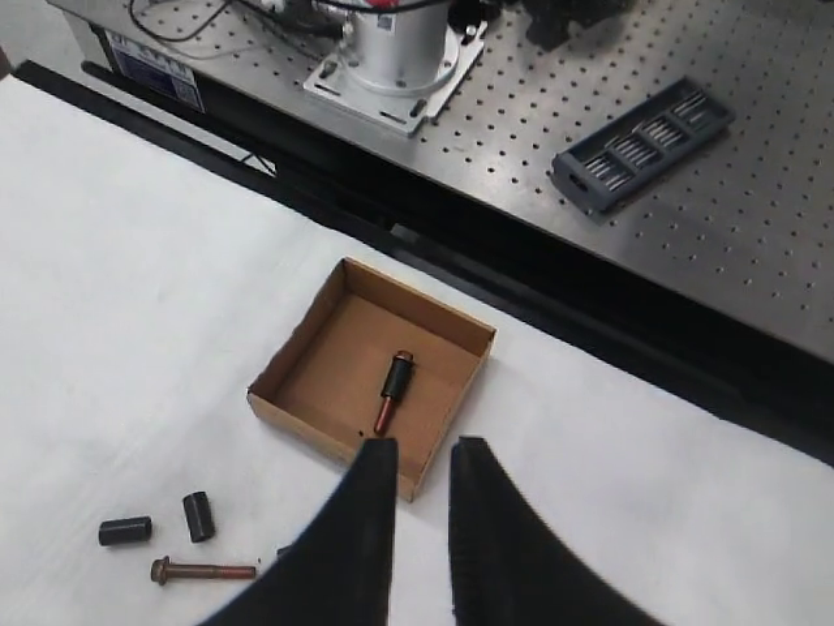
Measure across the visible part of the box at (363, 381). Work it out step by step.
True size ~ 15.2 cm
Endpoints: (326, 455), (411, 288)
Size in pixels = sqrt((411 - 326)**2 + (455 - 288)**2) = 187 px
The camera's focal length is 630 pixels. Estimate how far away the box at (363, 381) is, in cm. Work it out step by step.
Depth = focal length * true size / size in pixels = 630 * 15.2 / 187 = 51.2 cm
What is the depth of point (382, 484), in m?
0.09
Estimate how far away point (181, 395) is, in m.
0.54
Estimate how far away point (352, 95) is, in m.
0.62
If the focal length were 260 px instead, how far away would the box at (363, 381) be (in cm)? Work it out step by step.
Depth = focal length * true size / size in pixels = 260 * 15.2 / 187 = 21.1 cm
